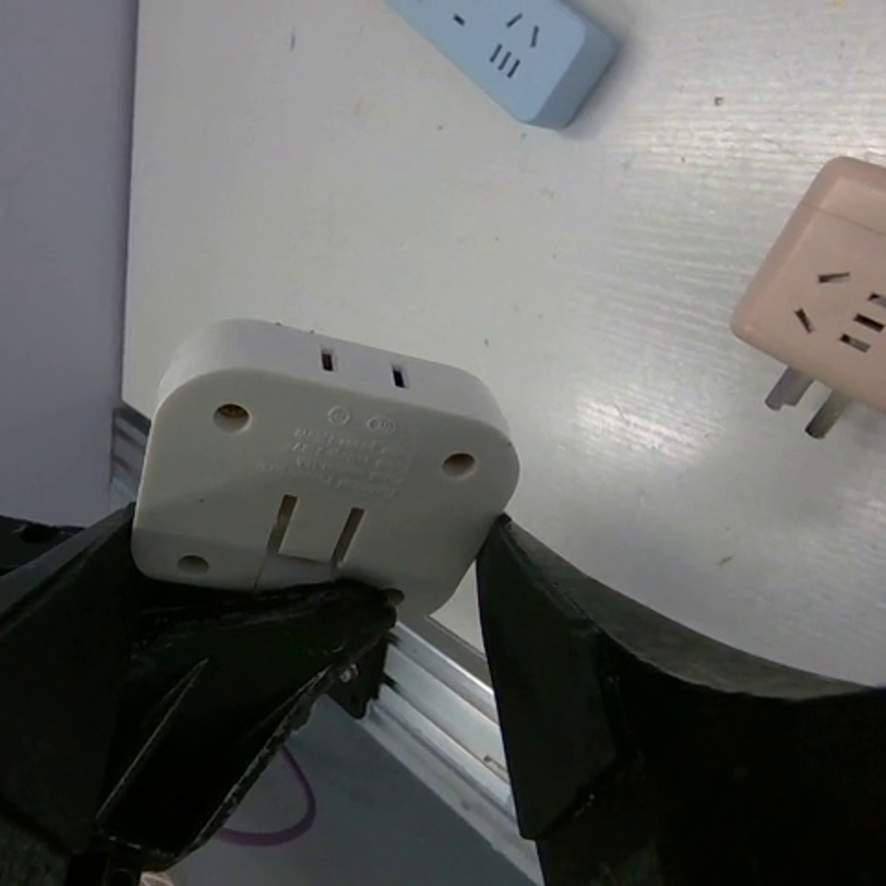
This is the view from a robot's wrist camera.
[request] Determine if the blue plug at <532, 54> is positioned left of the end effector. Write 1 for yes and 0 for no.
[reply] 0
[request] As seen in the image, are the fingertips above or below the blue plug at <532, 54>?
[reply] below
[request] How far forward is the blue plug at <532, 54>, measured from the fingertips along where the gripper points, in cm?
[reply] ~23.4cm
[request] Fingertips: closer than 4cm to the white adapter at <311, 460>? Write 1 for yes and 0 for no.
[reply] 1
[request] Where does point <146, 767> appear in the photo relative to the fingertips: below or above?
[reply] below
